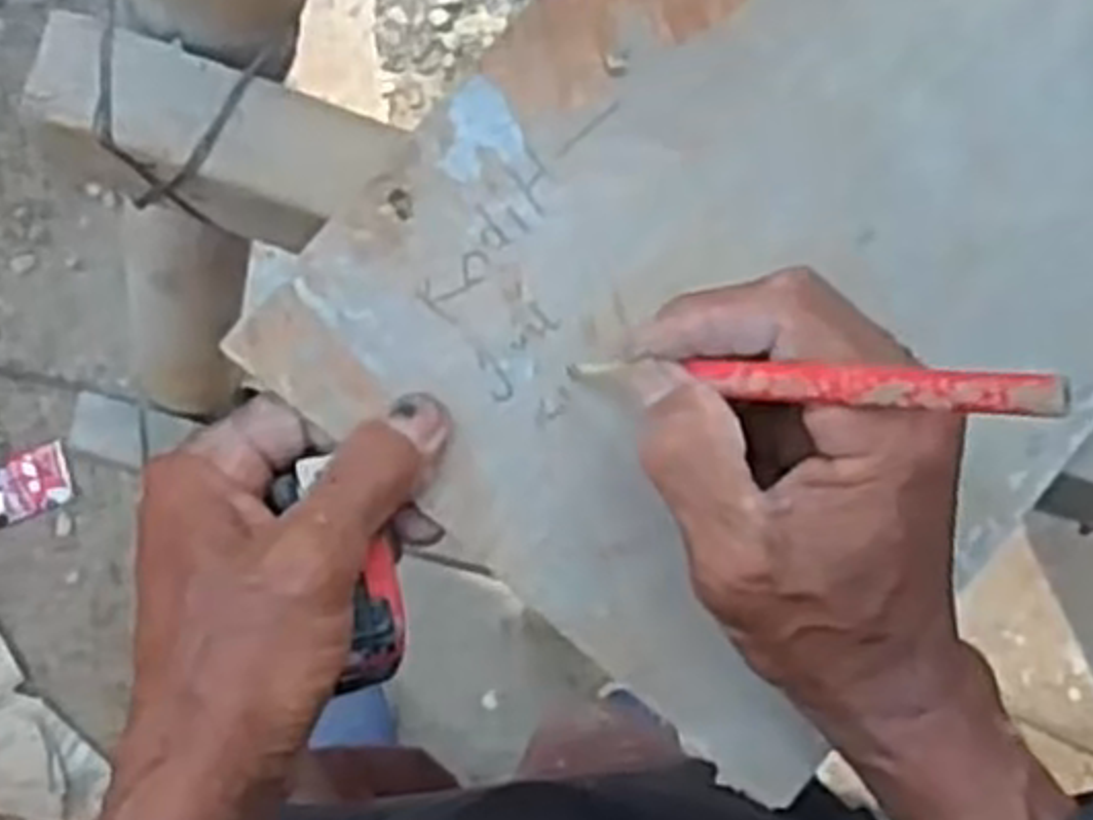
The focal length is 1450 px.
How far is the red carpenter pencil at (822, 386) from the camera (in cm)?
40.6
